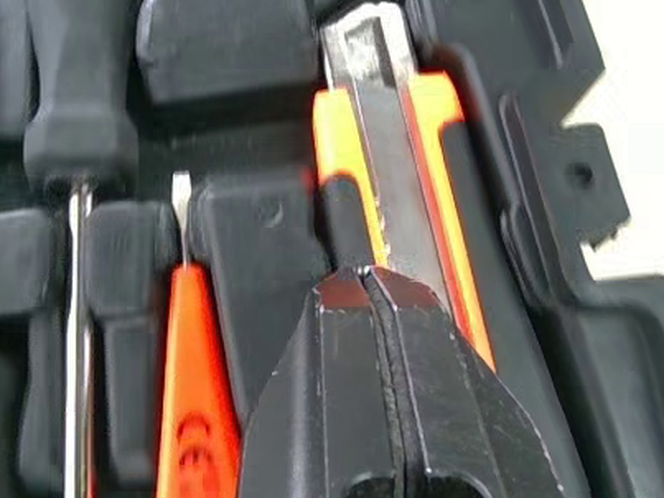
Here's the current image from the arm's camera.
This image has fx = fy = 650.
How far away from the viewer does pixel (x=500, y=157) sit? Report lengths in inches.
It's 4.6 in away.

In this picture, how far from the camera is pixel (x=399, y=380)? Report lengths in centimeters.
Around 6.6 cm.

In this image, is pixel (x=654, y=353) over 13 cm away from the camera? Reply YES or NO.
NO

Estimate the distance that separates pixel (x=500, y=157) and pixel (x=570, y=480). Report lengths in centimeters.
About 5.5 cm, straight-line.

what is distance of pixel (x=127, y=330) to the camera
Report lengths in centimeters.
11.2 cm, roughly.

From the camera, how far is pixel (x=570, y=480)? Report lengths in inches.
Close to 4.0 in.

